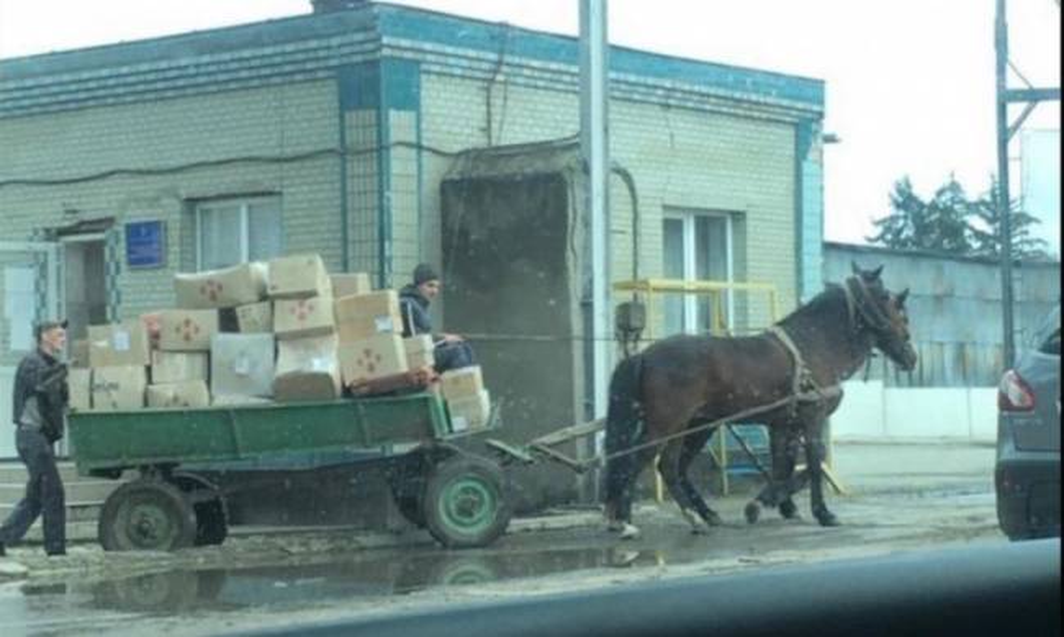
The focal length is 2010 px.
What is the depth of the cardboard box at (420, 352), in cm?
1316.4
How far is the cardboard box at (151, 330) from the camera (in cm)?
1333.6
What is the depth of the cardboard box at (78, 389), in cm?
1321.9
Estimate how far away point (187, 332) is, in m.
13.336
